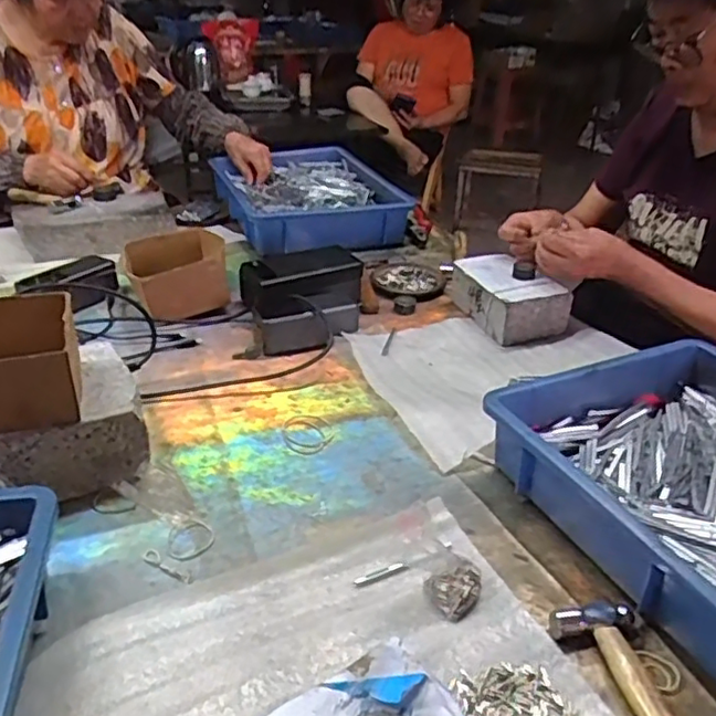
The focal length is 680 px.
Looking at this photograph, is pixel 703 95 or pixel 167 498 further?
pixel 703 95

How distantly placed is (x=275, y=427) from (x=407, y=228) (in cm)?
54.8

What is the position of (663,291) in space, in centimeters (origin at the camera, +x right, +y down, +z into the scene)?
(37.4, -8.2, 83.5)

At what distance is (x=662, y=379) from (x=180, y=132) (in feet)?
3.561

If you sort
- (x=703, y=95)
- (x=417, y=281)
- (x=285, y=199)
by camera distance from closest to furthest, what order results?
(x=703, y=95), (x=417, y=281), (x=285, y=199)

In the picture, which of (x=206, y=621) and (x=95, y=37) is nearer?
(x=206, y=621)

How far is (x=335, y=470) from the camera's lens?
652 mm

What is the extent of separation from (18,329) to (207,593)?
0.297 m

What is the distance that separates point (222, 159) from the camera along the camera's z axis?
1326 mm

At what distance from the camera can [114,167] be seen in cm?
132.2

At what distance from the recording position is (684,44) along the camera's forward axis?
74.1 cm

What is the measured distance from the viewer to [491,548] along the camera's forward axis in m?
0.572

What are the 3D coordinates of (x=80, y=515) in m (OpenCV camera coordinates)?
(-0.239, 0.136, 0.588)

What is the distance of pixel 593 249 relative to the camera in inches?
32.15

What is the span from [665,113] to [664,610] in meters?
0.599

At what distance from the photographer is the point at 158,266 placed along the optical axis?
0.964 meters

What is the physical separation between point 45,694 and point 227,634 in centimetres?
11.8

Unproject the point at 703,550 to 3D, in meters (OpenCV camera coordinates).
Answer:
(0.259, 0.144, 0.511)

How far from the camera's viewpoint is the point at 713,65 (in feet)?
2.523

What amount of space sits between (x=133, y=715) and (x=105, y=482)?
0.237 meters

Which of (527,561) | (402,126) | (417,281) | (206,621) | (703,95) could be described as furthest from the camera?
(402,126)

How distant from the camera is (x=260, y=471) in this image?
0.648 meters
